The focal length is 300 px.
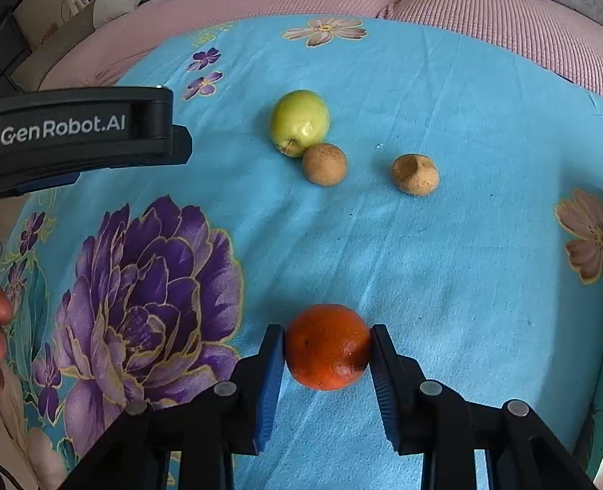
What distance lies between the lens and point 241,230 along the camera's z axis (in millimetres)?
167

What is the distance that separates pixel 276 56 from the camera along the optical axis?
9.69 inches

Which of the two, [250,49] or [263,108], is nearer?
[263,108]

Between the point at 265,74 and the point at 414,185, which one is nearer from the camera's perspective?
the point at 414,185

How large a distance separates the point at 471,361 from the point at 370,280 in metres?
0.063

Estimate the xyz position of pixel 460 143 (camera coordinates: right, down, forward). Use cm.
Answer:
(10.2, -6.8, 16.7)

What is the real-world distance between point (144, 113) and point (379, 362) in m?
0.106

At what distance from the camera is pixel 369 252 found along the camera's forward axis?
146 mm

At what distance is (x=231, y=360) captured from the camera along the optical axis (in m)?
0.137

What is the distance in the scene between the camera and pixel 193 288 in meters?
0.157

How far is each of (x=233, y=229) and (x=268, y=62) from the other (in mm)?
180

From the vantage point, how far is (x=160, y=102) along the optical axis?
0.218 ft

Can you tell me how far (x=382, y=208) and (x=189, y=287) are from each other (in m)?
0.116

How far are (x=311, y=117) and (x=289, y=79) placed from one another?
85 mm

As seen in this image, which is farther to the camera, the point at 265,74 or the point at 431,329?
the point at 265,74

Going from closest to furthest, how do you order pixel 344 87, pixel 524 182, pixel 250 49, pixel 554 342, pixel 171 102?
1. pixel 171 102
2. pixel 554 342
3. pixel 524 182
4. pixel 344 87
5. pixel 250 49

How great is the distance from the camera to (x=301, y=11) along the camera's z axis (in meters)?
0.347

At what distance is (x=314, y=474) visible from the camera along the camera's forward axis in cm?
10.4

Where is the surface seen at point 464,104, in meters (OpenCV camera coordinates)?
(0.118, -0.107, 0.180)

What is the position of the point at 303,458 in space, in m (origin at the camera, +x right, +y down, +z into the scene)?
(-0.001, 0.095, 0.108)

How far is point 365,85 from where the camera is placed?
0.671ft

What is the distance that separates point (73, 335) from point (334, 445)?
18.6 cm

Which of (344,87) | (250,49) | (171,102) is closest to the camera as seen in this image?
(171,102)
